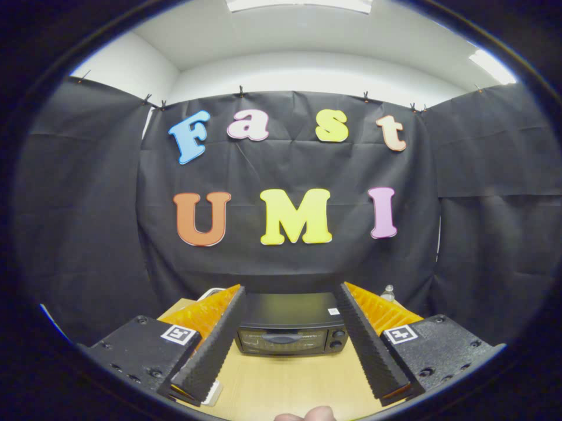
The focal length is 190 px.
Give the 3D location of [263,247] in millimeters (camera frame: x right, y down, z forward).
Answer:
(-89, 205, 908)

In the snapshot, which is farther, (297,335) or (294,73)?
(294,73)

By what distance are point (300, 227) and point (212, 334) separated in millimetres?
873

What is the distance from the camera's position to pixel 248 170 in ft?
3.158

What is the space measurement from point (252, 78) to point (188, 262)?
1447 mm

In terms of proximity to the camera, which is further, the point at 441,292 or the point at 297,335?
the point at 441,292

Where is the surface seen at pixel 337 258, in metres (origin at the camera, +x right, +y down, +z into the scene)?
(0.287, 0.284, 0.906)

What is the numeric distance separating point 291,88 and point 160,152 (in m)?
0.977

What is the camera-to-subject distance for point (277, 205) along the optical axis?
949 mm

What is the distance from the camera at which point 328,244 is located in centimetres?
92.5

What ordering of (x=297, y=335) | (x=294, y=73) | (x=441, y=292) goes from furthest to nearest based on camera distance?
(x=294, y=73), (x=441, y=292), (x=297, y=335)

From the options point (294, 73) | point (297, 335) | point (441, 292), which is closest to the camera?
point (297, 335)

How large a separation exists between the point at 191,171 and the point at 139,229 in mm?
482

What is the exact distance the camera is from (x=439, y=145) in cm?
88.7

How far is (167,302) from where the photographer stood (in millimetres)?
807

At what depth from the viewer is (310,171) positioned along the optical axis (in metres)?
0.978

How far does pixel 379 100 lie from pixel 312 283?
1.514 metres

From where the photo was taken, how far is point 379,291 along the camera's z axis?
2.926 feet

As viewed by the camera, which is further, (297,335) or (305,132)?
(305,132)

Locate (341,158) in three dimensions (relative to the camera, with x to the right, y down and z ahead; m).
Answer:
(0.340, -0.340, 0.996)

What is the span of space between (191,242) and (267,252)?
398 mm

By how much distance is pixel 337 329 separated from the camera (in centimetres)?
40.2

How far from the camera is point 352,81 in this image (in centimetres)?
104.6
